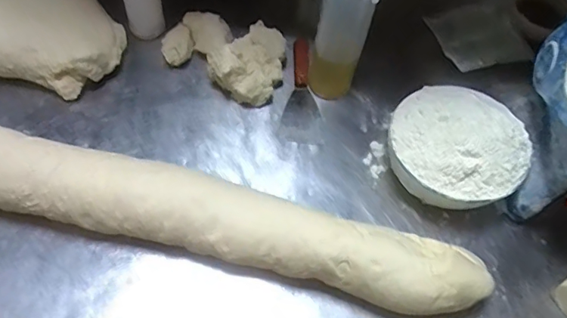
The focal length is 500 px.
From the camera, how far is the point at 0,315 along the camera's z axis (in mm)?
626

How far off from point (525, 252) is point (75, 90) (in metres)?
0.733

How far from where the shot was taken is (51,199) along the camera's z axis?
0.640m

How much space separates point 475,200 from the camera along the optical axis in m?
0.695

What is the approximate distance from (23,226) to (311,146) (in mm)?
441

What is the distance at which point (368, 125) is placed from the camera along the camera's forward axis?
83.8cm

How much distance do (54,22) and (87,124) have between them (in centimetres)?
21.7

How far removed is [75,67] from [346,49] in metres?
0.420

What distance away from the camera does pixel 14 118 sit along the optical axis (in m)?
0.790

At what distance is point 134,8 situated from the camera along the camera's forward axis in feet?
2.788

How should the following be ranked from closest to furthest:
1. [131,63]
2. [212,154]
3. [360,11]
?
[360,11] → [212,154] → [131,63]

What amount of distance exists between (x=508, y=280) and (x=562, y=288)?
2.48 inches

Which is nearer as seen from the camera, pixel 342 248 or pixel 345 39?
pixel 342 248

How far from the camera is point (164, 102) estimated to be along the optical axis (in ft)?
2.755

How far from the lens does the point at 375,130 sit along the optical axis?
0.837 metres

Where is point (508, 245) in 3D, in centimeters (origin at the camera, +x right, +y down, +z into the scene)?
(32.4, 12.5, 74.4)

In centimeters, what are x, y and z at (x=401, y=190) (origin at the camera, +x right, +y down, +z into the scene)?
(17.8, 4.8, 77.1)

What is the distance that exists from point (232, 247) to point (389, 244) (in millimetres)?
197

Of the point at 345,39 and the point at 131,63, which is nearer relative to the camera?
the point at 345,39

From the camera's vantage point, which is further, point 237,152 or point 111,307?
point 237,152

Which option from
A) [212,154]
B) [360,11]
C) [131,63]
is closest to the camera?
[360,11]

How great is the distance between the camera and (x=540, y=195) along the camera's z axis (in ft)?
2.343

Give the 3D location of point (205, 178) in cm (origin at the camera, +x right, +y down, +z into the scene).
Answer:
(-10.6, 2.7, 67.4)
